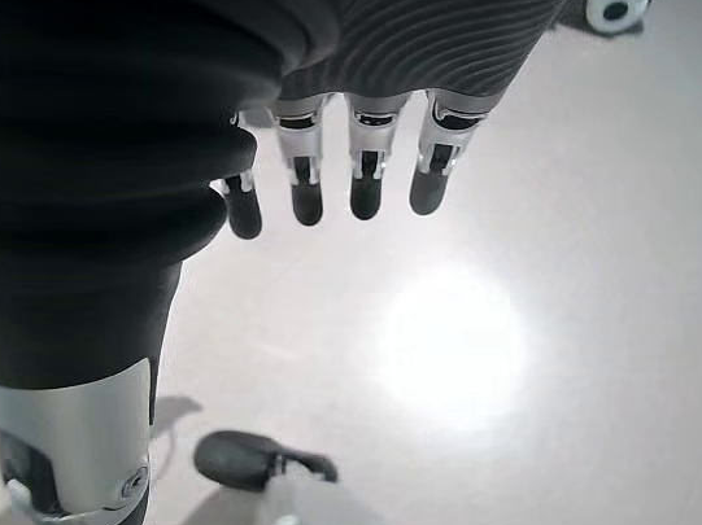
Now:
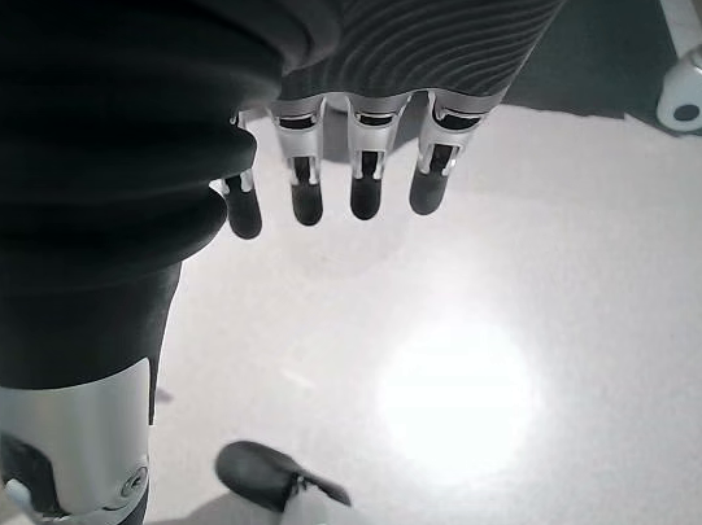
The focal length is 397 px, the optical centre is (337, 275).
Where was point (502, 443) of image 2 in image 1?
[478, 381]
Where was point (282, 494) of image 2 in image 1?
[261, 476]
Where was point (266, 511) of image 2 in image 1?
[255, 495]
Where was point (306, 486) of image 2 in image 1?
[286, 464]
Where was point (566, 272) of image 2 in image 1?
[517, 199]
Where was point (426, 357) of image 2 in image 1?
[389, 311]
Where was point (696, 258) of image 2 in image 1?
[645, 160]
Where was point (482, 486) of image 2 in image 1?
[464, 427]
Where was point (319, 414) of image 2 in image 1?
[291, 389]
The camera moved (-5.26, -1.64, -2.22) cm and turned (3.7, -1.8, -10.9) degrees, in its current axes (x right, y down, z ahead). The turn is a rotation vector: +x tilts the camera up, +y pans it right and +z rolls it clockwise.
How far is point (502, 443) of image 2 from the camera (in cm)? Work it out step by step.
Same point in image 1: (478, 381)
Lens distortion: small
Corrected for the turn = (478, 381) rotated by (-3.7, 1.8, 10.9) degrees = (469, 437)
Disparity in x = 469 - 502 = -33 px
Pixels from centre = 469 - 337 = 132 px
Depth = (focal length × move right - pixels from centre × move ahead) / disparity = (397 × (-5.26) - 132 × (-2.22)) / (-33) = (-2088.22 - (-293.04)) / (-33) = -1795.18 / (-33) = 54.4 cm
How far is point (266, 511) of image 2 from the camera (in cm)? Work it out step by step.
Same point in image 1: (255, 495)
Lens distortion: small
Corrected for the turn = (255, 495) rotated by (-3.7, 1.8, 10.9) degrees = (221, 509)
Disparity in x = 221 - 266 = -45 px
Pixels from centre = 221 - 337 = -116 px
Depth = (focal length × move right - pixels from centre × move ahead) / disparity = (397 × (-5.26) - (-116) × (-2.22)) / (-45) = (-2088.22 - 257.52) / (-45) = -2345.74 / (-45) = 52.1 cm
